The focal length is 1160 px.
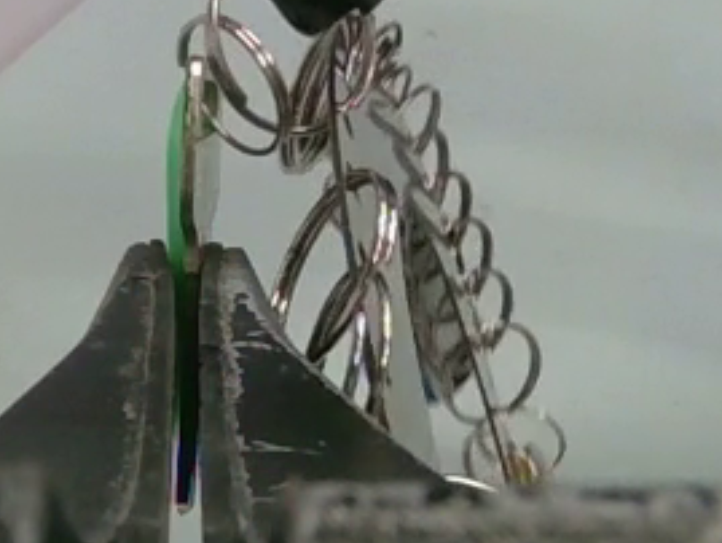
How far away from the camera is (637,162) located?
630 millimetres

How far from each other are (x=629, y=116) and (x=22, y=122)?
1.348 ft

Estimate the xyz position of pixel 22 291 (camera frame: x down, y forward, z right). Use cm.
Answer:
(1.2, 65.5, -19.6)

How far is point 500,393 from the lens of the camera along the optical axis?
21.01 inches

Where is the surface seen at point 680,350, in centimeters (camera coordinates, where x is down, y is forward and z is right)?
(3.2, 53.1, 13.6)

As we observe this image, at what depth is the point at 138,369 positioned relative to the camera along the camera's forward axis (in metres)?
0.102

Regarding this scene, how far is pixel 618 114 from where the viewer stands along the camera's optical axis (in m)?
0.661

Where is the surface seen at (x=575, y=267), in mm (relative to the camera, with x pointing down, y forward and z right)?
(-4, 580, 101)

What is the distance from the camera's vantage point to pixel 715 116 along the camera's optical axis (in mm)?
645

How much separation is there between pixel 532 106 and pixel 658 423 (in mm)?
239

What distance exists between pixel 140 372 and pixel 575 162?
0.559 m

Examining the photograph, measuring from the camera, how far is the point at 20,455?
8.3 centimetres

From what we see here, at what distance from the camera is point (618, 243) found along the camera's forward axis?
0.586 metres

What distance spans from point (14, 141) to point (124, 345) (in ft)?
2.342

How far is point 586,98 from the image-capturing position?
0.679 metres

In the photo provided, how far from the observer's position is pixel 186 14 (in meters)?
0.860
